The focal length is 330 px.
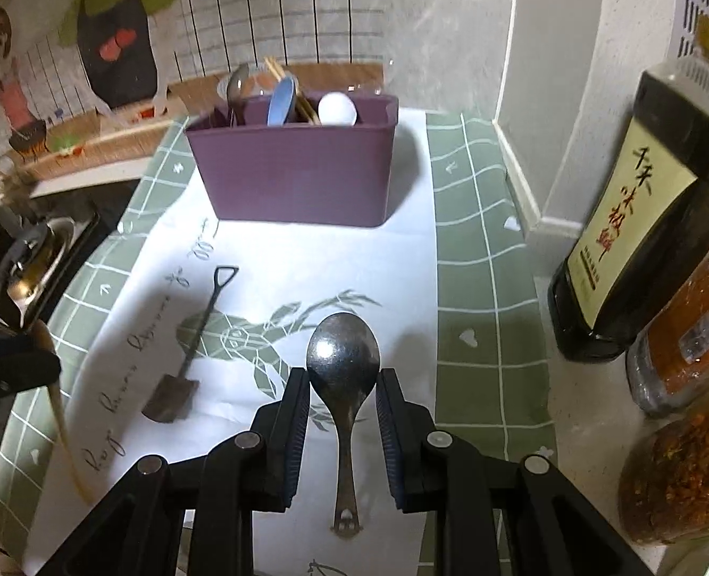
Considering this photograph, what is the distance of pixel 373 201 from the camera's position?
0.282 metres

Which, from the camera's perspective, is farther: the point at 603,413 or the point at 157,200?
the point at 157,200

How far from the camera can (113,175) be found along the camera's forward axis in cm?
42.2

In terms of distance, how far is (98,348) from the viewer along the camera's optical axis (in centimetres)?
22.6

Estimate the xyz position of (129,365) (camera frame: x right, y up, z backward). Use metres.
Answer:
(-0.185, -0.064, -0.218)

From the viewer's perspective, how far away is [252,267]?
0.281 metres

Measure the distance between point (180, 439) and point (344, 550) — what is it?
0.131m

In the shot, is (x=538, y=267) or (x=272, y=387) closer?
(x=272, y=387)

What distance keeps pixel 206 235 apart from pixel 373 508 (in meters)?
0.286

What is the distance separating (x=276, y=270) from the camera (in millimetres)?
277

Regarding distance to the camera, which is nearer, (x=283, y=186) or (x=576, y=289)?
(x=576, y=289)

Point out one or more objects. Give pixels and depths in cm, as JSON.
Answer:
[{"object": "cloth", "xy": [397, 262], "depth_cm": 28.0}, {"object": "shovel spoon", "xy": [172, 397], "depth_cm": 20.3}]

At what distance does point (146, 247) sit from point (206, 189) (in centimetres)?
9.4

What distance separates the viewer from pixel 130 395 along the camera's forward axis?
0.659 ft

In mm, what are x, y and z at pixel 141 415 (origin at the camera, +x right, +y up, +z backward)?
(-158, -94, -192)

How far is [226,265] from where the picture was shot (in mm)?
282

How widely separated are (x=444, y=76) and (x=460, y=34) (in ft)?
0.198

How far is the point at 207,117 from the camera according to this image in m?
0.265
